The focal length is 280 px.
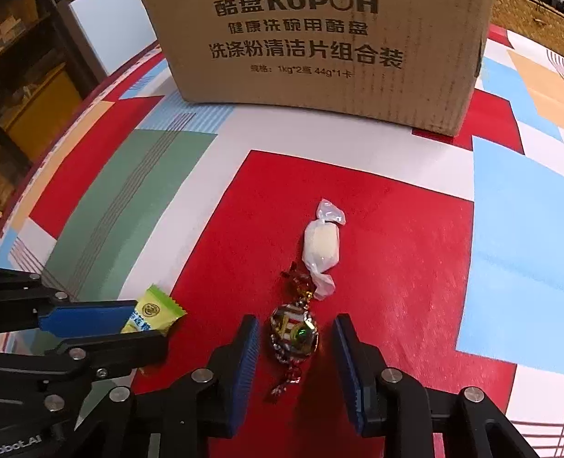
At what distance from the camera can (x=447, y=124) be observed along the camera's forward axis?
0.156 meters

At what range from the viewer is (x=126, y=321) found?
0.128 m

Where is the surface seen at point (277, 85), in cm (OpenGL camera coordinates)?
(-0.4, 10.4, -18.7)

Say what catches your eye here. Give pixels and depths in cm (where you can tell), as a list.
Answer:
- foil candy (294,334): 10.7 cm
- desk (544,251)

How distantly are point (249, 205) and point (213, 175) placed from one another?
0.040 metres

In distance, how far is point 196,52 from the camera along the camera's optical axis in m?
0.178

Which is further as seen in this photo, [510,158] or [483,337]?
[510,158]

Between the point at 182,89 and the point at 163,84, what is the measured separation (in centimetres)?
10.0

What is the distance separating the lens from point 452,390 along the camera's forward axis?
9.6 centimetres

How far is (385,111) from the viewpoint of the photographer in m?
0.171

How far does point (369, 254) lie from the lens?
0.138 m

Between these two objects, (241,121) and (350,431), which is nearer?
(350,431)

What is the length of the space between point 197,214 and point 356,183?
0.324 feet

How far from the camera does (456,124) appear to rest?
152 mm

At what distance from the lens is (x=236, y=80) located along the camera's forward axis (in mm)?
193

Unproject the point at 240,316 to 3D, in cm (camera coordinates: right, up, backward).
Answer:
(-2.1, -4.3, -13.4)

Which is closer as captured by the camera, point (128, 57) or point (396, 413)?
point (396, 413)

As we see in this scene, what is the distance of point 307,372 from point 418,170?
133 mm
